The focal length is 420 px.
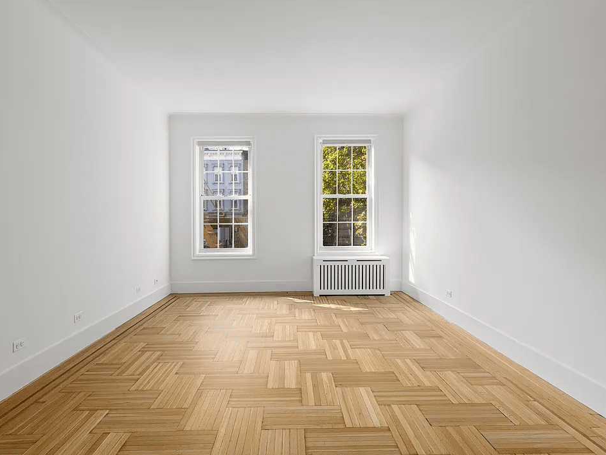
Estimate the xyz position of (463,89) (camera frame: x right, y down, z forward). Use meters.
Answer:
(1.75, -1.52, 4.59)

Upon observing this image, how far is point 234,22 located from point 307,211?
3664mm

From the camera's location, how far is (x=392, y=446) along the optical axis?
7.10 ft

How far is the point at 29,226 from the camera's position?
9.77 feet

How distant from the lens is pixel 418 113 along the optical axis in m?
6.09

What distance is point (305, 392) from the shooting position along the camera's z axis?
9.35ft

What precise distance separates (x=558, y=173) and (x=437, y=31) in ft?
5.62

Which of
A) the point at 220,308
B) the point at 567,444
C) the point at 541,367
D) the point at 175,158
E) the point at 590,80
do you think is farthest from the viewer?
the point at 175,158

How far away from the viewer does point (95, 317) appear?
13.3 feet

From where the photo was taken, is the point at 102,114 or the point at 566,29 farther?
the point at 102,114

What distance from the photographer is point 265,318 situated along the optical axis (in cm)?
501

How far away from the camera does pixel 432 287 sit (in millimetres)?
5550

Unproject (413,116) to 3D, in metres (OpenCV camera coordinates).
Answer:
(1.67, -1.69, 6.33)

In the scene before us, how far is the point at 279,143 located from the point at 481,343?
4244 millimetres

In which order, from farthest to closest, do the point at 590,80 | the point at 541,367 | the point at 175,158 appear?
the point at 175,158, the point at 541,367, the point at 590,80

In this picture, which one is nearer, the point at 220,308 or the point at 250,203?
the point at 220,308

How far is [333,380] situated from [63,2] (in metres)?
3.56

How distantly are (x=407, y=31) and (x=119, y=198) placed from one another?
3487mm

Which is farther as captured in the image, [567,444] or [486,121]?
[486,121]

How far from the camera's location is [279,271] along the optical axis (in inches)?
268

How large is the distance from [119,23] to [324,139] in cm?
390

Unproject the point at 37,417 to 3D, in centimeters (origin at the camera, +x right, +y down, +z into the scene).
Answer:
(-158, 113, 245)

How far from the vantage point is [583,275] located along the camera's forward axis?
2757mm
